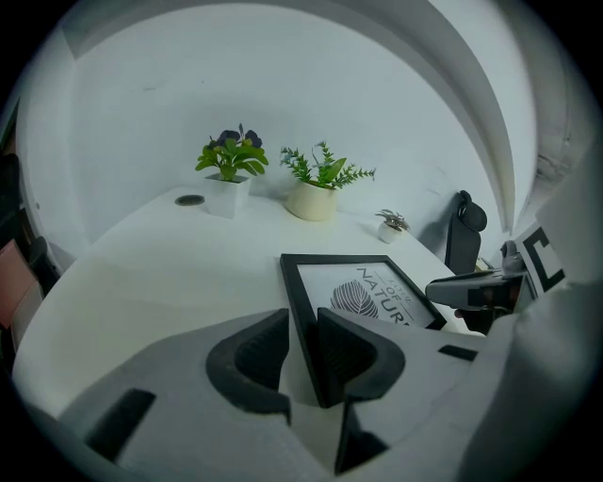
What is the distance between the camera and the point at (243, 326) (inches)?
Approx. 3.0 in

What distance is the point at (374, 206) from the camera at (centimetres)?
Approx. 47.8 cm

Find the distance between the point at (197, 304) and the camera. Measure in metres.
Approx. 0.104 m

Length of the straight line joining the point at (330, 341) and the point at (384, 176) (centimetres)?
Approx. 51.3 cm

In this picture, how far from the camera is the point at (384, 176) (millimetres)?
Approx. 418 mm

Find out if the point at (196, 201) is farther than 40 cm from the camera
No

